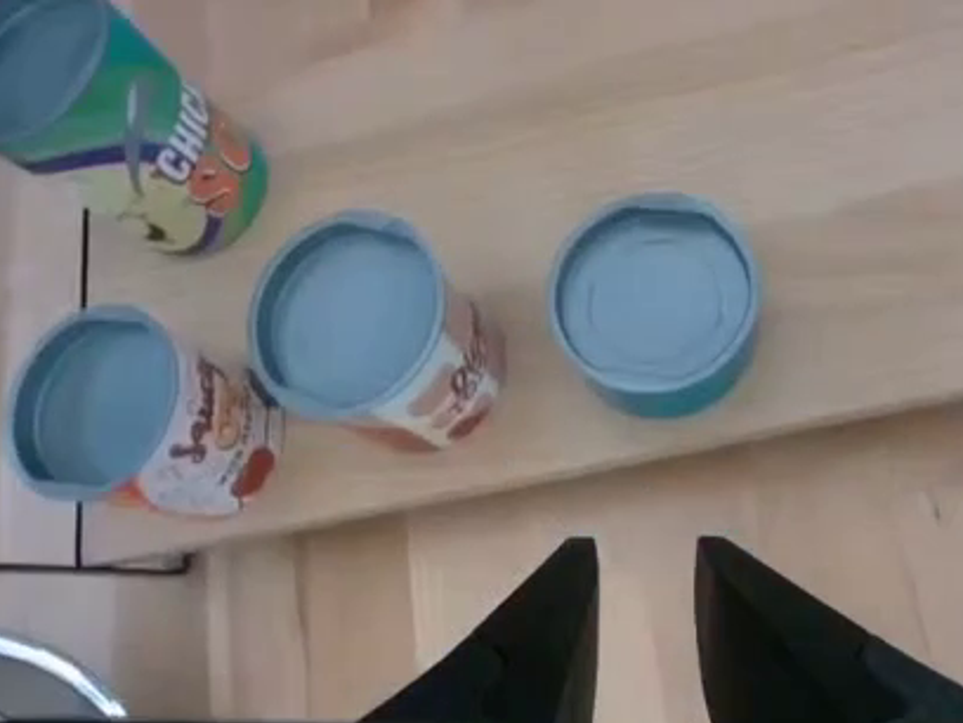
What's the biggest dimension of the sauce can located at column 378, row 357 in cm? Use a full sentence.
The estimated length of the sauce can located at column 378, row 357 is 8.1 cm.
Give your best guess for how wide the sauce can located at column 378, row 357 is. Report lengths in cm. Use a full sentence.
A grasp on the sauce can located at column 378, row 357 requires a jaw opening of about 5.8 cm.
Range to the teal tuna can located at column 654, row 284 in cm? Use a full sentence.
From the viewpoint of this photo, the teal tuna can located at column 654, row 284 is 23.7 cm away.
